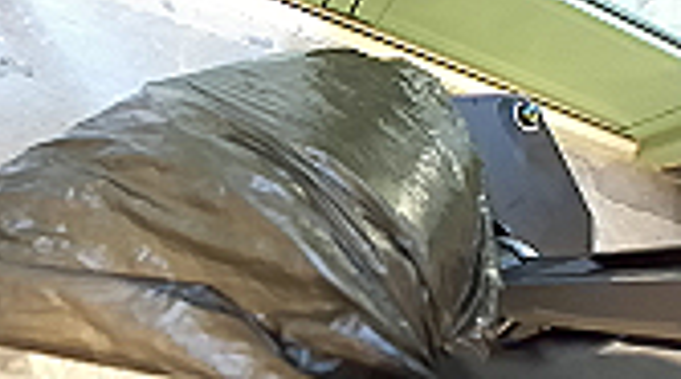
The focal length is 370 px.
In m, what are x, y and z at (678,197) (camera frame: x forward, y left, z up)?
(1.285, -1.169, -0.028)

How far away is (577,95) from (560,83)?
0.273 ft

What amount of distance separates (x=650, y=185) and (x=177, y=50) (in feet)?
4.886

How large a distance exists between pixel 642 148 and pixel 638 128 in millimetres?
89

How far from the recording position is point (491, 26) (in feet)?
2.854

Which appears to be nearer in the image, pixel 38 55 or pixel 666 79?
pixel 38 55

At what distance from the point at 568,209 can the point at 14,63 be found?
3.378 ft

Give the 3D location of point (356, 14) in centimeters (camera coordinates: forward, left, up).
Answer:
(90.0, -3.9, 42.8)

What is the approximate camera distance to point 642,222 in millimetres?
1193

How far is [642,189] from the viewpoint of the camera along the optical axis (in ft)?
4.030

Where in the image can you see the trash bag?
[303, 209]

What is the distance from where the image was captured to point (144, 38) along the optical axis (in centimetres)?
76.8

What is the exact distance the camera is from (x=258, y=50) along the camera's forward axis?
840 millimetres

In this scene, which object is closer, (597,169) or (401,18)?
(401,18)

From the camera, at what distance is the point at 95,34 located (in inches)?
29.12

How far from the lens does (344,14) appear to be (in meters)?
0.909

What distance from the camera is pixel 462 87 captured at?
3.296 ft

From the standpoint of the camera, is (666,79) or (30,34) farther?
(666,79)
